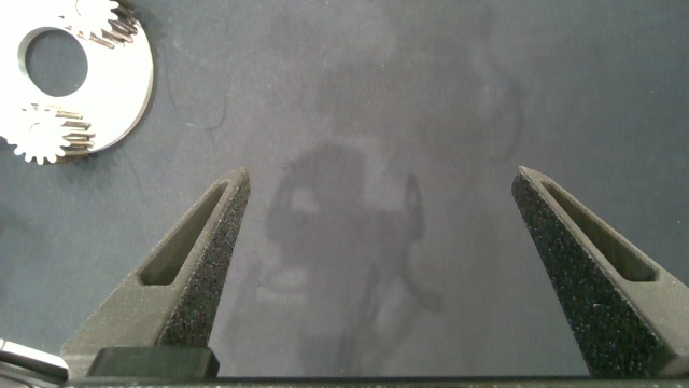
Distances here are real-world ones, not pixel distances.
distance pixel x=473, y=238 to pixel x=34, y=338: 38 centimetres
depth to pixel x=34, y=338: 29 centimetres
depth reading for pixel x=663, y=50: 29 centimetres
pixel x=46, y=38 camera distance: 26 centimetres
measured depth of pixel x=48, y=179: 28 centimetres
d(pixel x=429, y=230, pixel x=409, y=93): 12 centimetres
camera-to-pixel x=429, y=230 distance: 30 centimetres
